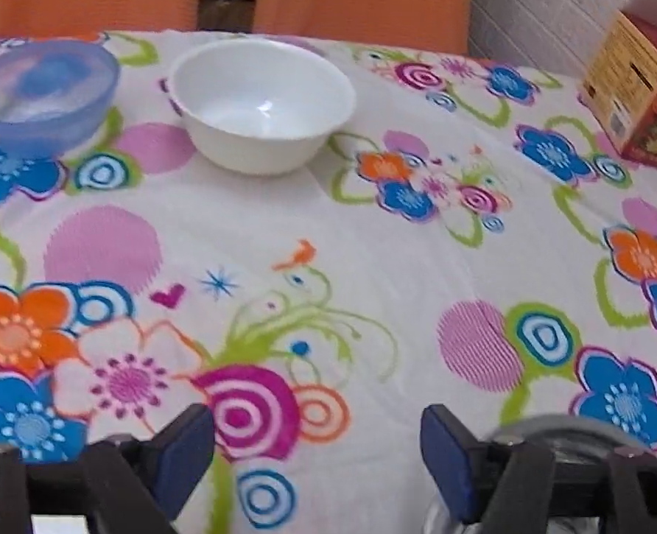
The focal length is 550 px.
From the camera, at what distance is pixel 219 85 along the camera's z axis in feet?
1.165

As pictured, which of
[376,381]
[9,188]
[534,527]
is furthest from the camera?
[9,188]

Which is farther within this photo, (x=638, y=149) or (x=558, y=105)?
(x=558, y=105)

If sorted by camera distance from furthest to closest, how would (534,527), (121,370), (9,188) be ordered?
(9,188) → (121,370) → (534,527)

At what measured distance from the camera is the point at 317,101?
1.169 ft

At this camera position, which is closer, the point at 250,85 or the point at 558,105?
the point at 250,85

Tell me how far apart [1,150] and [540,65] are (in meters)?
0.903

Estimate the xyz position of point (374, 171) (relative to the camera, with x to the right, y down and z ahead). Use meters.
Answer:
(0.031, -0.065, 0.367)

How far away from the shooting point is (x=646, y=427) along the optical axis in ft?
0.904

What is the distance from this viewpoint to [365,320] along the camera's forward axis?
28.4 centimetres

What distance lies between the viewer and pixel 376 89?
0.441 m

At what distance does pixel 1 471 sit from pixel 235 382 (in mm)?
165

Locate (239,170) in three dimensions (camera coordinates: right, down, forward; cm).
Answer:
(-5.4, -5.8, 32.5)

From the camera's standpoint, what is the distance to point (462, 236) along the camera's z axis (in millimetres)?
343

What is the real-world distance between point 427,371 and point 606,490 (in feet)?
0.623

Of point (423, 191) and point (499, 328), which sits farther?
point (423, 191)

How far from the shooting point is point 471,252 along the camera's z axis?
0.335 m

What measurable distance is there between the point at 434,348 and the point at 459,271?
0.203ft

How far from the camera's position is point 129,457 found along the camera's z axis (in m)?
0.103

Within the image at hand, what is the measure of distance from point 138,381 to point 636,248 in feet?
1.206

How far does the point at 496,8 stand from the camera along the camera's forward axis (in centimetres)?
102.0

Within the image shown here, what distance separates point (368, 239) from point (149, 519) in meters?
0.264

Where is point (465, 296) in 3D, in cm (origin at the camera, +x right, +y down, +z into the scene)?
(7.9, 1.7, 31.1)
